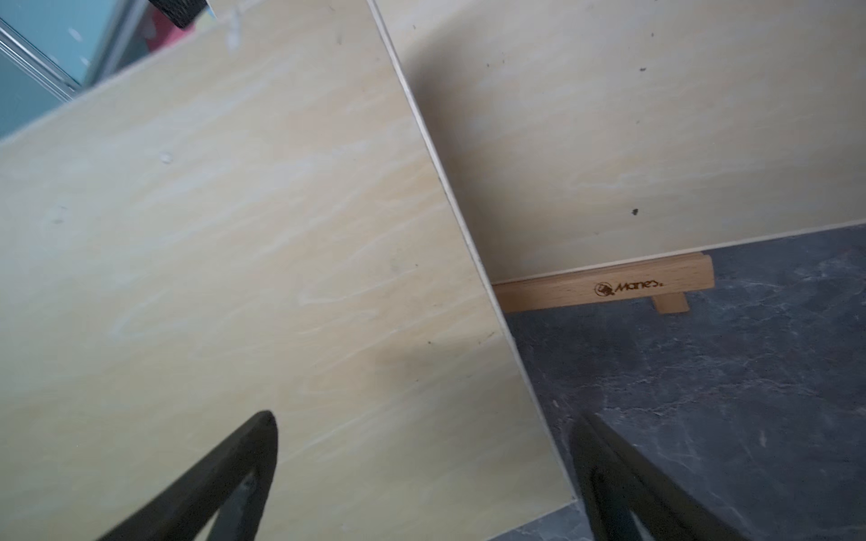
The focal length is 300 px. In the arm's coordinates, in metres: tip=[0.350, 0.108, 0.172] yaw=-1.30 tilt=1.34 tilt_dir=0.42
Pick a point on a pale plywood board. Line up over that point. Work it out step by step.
Pale plywood board: at (232, 280)
Going straight down, the gripper lands at: (566, 531)
Offset right in the image ≈ -0.077 m
Offset up in the image ≈ 0.062 m
Image right, in the arm's axes = (cos(yaw), sin(yaw)) = (cos(-1.30), sin(-1.30)) = (0.267, -0.964)
Image up, in the arm's axes = (-sin(yaw), cos(yaw)) = (0.964, 0.267)
Move = offset right × image right + offset up × image up = -0.077 × (0.267, -0.964) + 0.062 × (0.964, 0.267) = (0.039, 0.091) m
New position = tip + move = (0.350, 0.108) + (0.039, 0.091) = (0.389, 0.199) m
Distance to move = √(0.039² + 0.091²) = 0.099 m
Lined up before the move (within 0.02 m)? 0.099 ≥ 0.02, so no
